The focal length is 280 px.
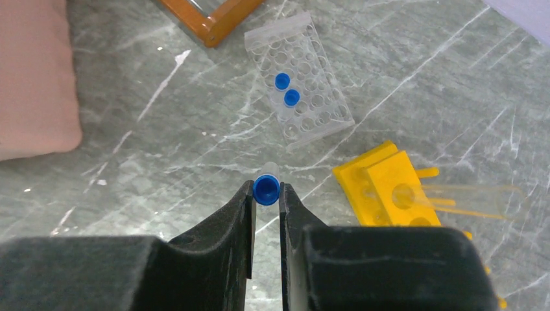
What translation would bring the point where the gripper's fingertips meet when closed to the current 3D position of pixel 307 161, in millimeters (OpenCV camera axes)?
(38, -11, 176)

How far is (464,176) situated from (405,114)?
0.345 feet

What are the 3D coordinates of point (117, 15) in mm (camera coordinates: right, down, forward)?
(-187, -160, 320)

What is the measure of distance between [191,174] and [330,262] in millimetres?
300

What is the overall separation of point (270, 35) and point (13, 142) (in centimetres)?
25.7

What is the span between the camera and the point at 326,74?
334 millimetres

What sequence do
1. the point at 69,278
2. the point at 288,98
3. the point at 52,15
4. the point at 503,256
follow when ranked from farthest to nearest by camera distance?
the point at 503,256, the point at 52,15, the point at 288,98, the point at 69,278

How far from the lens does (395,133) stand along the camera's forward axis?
337 millimetres

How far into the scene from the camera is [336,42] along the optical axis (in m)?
0.340

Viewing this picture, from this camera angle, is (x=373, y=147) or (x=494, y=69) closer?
(x=373, y=147)

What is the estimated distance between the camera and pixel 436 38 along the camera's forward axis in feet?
1.155

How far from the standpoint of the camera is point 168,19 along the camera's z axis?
12.79 inches

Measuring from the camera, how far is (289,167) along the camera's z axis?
1.060ft

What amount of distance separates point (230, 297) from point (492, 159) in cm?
39.2

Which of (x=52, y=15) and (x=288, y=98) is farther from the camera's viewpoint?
(x=52, y=15)

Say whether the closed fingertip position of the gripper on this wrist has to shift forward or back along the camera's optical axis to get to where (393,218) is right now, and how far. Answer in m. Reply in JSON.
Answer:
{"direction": "forward", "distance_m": 0.086}

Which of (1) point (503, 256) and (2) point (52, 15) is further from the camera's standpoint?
(1) point (503, 256)

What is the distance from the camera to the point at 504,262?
1.104ft

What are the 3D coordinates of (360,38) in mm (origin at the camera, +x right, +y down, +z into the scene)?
(99, -142, 343)

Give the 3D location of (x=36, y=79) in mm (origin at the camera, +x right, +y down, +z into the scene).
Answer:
(-203, -62, 232)

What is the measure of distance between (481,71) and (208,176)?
0.362 m

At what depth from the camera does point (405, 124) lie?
339mm

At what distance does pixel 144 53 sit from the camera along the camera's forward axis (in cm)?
31.9

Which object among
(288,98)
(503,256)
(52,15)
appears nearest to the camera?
(288,98)

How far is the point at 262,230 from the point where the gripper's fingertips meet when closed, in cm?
17.9

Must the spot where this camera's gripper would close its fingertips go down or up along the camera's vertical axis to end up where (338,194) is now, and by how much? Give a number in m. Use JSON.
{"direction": "down", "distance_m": 0.027}

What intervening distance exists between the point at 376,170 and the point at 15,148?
0.285 meters
